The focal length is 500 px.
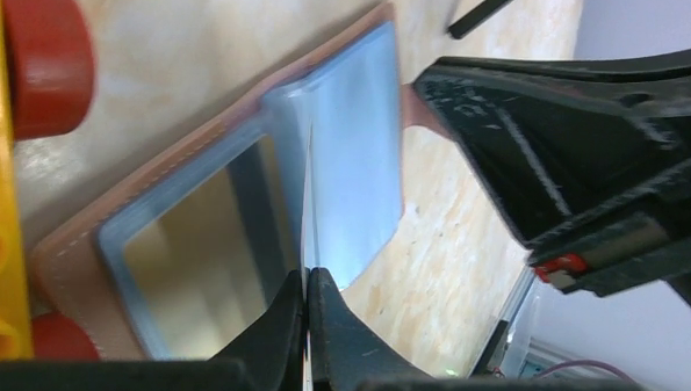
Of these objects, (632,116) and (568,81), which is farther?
(568,81)

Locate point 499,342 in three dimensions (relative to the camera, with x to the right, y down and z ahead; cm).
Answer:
(18.1, 17.4, 59.7)

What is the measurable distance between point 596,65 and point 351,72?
0.284 ft

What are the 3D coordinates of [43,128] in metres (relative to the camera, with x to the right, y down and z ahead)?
(-0.047, -0.010, 0.074)

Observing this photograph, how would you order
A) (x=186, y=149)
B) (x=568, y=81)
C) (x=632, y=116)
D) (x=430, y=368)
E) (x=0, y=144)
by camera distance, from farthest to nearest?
(x=430, y=368)
(x=568, y=81)
(x=632, y=116)
(x=186, y=149)
(x=0, y=144)

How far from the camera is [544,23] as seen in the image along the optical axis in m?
0.421

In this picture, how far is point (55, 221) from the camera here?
10.4cm

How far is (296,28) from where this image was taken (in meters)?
0.158

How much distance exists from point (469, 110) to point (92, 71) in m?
0.150

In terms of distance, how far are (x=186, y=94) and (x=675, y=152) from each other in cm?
14.2

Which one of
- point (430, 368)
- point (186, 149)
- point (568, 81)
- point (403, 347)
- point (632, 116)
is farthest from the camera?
point (430, 368)

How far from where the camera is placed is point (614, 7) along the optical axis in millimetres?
564

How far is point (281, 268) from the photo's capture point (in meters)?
0.168

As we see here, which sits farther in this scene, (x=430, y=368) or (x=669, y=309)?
(x=669, y=309)

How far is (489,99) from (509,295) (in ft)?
1.604

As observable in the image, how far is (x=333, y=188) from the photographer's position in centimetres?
17.7

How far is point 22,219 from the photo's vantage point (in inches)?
3.84

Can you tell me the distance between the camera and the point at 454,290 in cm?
40.3

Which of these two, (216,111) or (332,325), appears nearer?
(332,325)

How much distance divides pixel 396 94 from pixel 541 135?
57mm

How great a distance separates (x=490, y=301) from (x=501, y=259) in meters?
0.051

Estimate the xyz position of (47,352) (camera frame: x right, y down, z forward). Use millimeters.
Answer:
(-56, 29, 89)

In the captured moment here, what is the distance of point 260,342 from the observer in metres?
0.089
